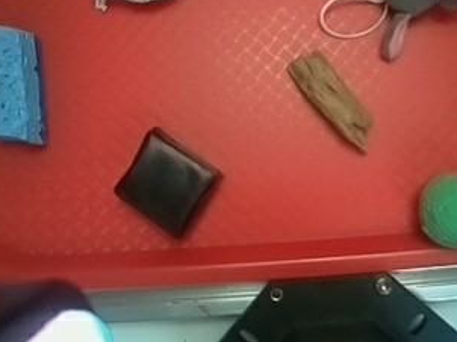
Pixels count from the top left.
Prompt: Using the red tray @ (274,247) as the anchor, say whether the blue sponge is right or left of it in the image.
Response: left

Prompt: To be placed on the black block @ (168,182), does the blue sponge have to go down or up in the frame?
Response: down

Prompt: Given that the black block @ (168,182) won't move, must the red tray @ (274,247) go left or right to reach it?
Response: left

